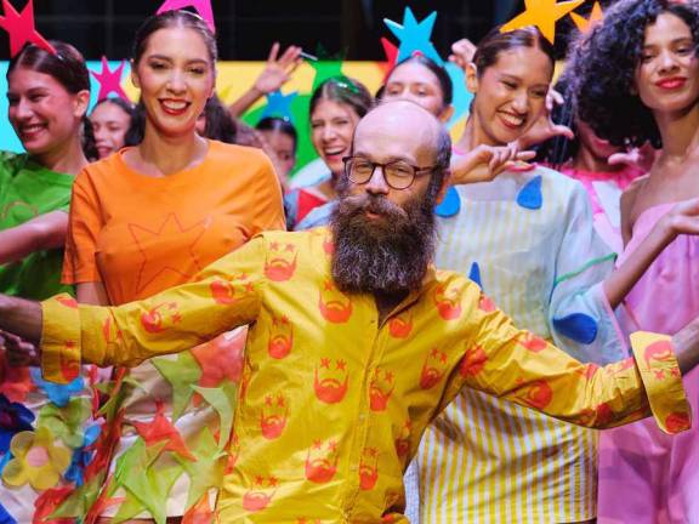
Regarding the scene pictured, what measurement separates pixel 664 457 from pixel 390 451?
1.57 m

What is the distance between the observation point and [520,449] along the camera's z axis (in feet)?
24.6

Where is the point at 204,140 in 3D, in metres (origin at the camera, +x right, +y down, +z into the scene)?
(-0.40, -0.34, 7.91)

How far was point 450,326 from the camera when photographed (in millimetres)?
6396

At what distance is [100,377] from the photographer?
26.0ft

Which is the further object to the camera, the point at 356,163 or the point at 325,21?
the point at 325,21

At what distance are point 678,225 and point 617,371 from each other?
3.78 ft

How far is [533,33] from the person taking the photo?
27.0 feet

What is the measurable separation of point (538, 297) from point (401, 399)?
4.86ft

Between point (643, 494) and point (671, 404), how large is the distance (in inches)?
60.4

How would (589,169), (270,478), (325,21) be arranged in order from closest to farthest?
(270,478) → (589,169) → (325,21)

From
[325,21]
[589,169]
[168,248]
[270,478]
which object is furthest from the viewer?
[325,21]

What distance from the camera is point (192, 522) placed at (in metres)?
6.83

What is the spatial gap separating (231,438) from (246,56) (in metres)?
10.8

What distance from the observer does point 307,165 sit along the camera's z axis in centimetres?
1362

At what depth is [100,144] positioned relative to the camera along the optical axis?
1116cm

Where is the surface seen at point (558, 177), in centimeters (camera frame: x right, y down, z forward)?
(58, -24, 793)

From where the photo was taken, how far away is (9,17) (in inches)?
352

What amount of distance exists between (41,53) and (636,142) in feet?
6.27

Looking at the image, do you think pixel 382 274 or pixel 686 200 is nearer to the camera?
pixel 382 274

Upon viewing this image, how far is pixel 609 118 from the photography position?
8.86 metres

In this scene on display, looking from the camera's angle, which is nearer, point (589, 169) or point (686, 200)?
point (686, 200)

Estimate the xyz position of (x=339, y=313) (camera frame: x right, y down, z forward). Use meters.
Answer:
(-0.02, 0.11, 6.29)
